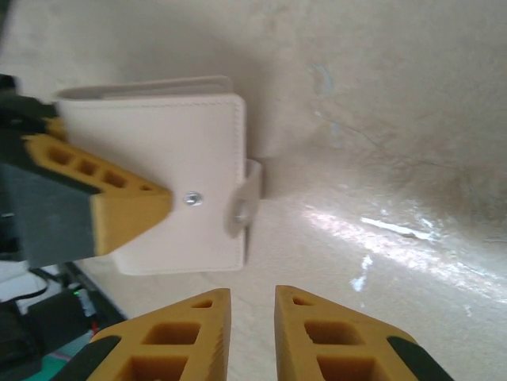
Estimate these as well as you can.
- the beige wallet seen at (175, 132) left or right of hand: left
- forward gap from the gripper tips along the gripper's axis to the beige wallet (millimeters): 64
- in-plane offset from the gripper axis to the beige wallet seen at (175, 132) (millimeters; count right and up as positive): [-35, 33]
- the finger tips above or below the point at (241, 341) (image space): above
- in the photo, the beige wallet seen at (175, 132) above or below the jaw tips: above
